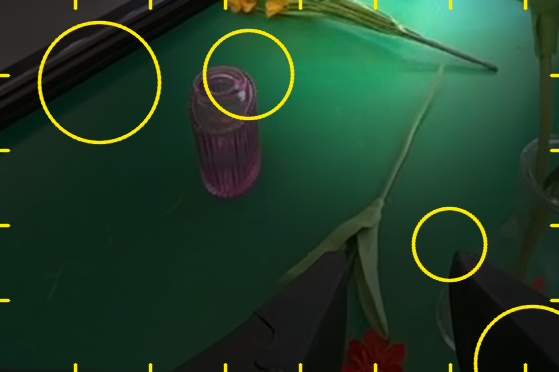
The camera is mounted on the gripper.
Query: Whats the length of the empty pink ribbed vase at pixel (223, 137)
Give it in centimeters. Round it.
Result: about 9 centimetres
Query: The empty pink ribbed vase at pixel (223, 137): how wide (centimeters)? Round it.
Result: about 4 centimetres
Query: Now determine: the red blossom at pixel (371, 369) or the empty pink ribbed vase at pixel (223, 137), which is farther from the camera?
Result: the empty pink ribbed vase
